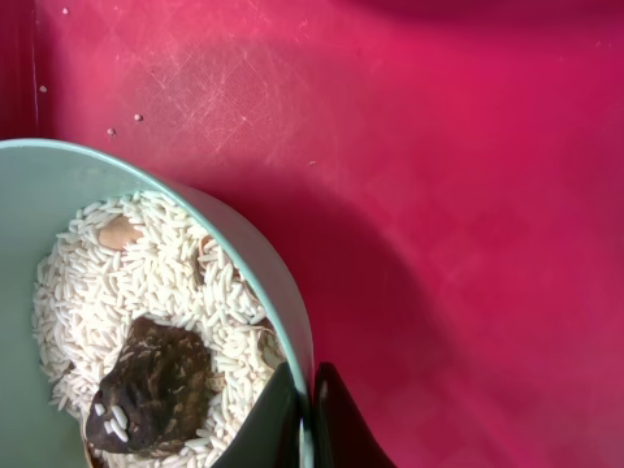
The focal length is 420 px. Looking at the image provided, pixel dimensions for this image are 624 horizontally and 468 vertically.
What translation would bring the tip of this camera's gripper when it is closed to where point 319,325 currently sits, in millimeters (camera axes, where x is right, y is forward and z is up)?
(3, 30, 7)

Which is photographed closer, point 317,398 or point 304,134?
point 317,398

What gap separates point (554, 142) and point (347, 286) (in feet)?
0.21

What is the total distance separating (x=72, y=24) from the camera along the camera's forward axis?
0.428 ft

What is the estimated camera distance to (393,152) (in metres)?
0.11

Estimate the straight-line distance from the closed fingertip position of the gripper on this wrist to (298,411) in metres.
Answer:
0.02

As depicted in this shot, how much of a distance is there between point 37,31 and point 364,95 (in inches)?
4.25

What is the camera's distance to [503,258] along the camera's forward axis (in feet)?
0.36

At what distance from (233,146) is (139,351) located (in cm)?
6.6

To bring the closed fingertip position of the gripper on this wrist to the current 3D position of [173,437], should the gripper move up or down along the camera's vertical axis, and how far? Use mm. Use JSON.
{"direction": "down", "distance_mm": 25}

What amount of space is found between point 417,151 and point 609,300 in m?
0.06

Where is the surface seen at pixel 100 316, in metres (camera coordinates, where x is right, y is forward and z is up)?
(-0.069, 0.137, -0.027)

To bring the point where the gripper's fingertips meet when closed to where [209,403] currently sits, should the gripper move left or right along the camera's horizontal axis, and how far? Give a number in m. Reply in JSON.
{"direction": "left", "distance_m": 0.030}

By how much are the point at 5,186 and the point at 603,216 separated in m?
0.15

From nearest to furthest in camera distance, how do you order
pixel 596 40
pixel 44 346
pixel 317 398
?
pixel 317 398
pixel 596 40
pixel 44 346

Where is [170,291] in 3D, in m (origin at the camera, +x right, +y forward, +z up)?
(-0.044, 0.131, -0.018)

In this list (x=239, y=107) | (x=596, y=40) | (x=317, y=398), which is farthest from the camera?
(x=239, y=107)

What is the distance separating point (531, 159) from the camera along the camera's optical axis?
10.5 cm

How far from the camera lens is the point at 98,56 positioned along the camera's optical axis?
0.426ft

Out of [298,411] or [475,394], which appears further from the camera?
[475,394]

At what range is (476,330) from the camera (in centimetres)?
11.4

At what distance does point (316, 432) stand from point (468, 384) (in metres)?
0.06

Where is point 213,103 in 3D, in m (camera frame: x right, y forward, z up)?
(-0.029, 0.123, 0.038)

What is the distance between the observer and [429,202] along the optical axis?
11.2 centimetres

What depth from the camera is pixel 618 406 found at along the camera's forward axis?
0.354 feet

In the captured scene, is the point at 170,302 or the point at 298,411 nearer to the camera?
the point at 298,411

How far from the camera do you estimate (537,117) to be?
10.3cm
